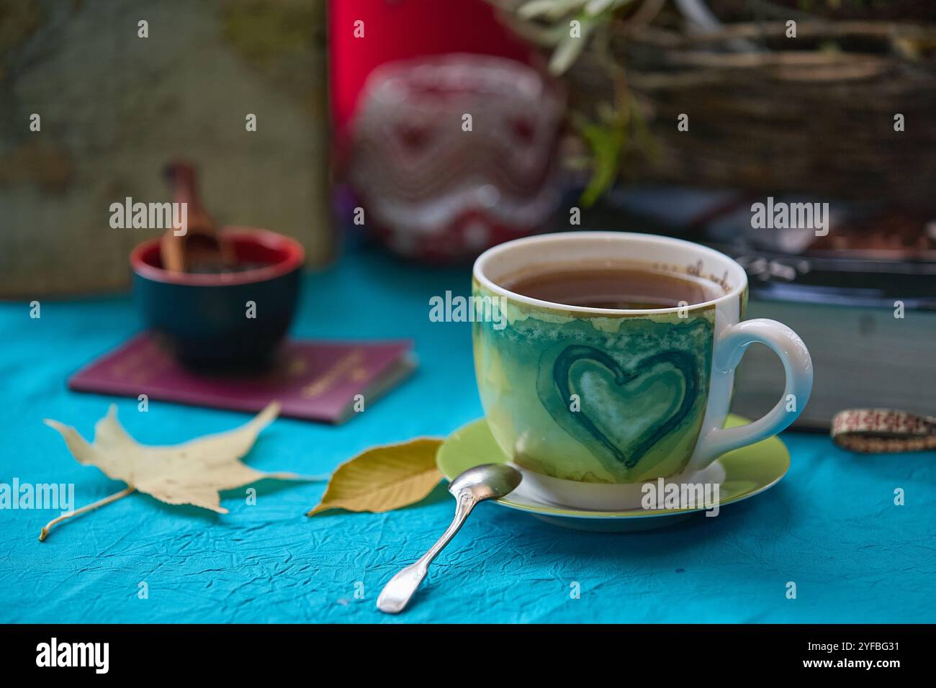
distance from the red passport @ (x=281, y=382) to the white and green teacup @ (x=621, y=370) ... 22 cm
Distance (the black ceramic bowl @ (x=222, y=301), the green saucer @ (x=733, y=489)) ... 25 cm
nearer to lens (the wooden scoop @ (x=196, y=230) / the green saucer @ (x=733, y=489)) ... the green saucer
sensor-to-silver spoon @ (x=465, y=503) distance ... 58 cm
farther item, the black ceramic bowl @ (x=222, y=301) vs the white and green teacup @ (x=621, y=370) ... the black ceramic bowl
extra depth of the spot at pixel (x=322, y=311) over the spot at pixel (x=317, y=460) ... 18 cm
line length the wooden scoop @ (x=196, y=230) to the silver spoon @ (x=465, y=503) ... 23 cm
the red passport @ (x=281, y=382) depth ... 73 cm
